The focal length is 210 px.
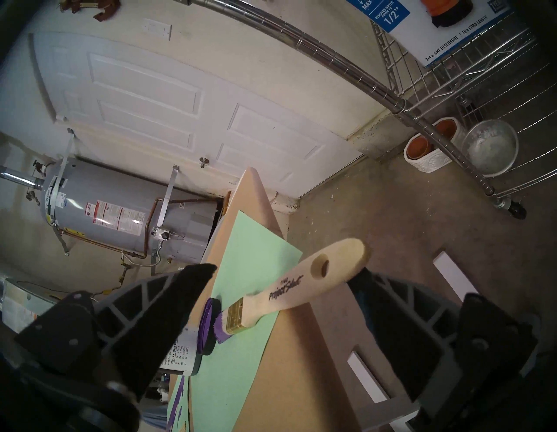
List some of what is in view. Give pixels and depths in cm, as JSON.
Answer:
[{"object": "brush", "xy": [289, 290], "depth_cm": 10.8}]

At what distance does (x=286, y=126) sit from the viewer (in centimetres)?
111.5

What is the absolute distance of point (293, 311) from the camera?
0.12m

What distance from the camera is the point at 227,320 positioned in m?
0.18

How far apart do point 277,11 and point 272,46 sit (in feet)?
0.43

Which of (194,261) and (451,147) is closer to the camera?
(451,147)

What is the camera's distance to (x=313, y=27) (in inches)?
24.17

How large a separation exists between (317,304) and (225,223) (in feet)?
3.48

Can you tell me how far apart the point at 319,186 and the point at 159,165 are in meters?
1.27

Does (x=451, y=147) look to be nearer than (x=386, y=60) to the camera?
Yes

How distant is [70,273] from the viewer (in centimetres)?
163.2

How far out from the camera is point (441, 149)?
1.231 ft

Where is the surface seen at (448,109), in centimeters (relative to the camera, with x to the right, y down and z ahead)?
(70.2, -41.1, 74.0)

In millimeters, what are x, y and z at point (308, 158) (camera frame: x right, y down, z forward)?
(206, -330, 1332)

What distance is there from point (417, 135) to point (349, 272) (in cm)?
100.5

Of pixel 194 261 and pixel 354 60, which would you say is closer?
pixel 354 60

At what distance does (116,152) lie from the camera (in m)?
1.51

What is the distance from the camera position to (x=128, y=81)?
0.94m
